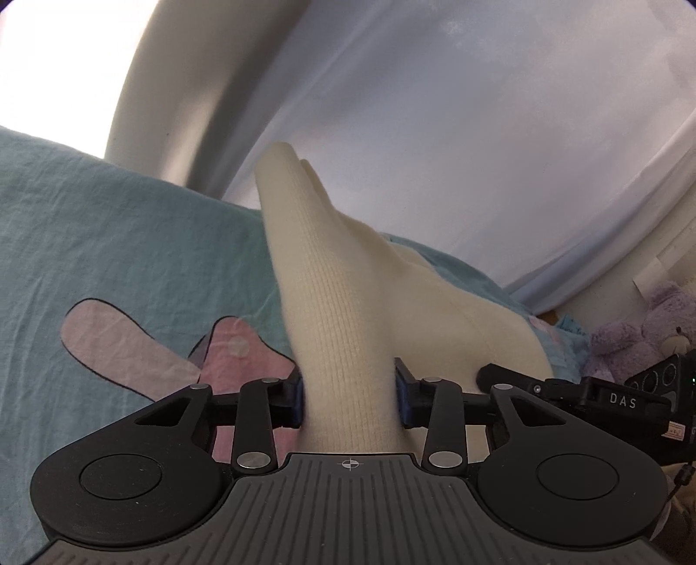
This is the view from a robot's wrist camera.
Operator: Quick one: point (229, 81) nearer the lens than the teal bedsheet near (108, 243)?
Robot: No
Operator: I want to know how far point (229, 81) is from the teal bedsheet near (108, 243). Give it in centimeters. A rough figure will do.
Robot: 17cm
Operator: Range to point (87, 426)? Give it in centimeters. A rough figure will do.
Robot: 10cm
Operator: how far point (621, 309) from point (90, 370)
Give it in centimeters. A rough figure will do.
Robot: 92cm
Operator: Would you say point (621, 309) or point (132, 266) is farther from the camera?
Robot: Point (621, 309)
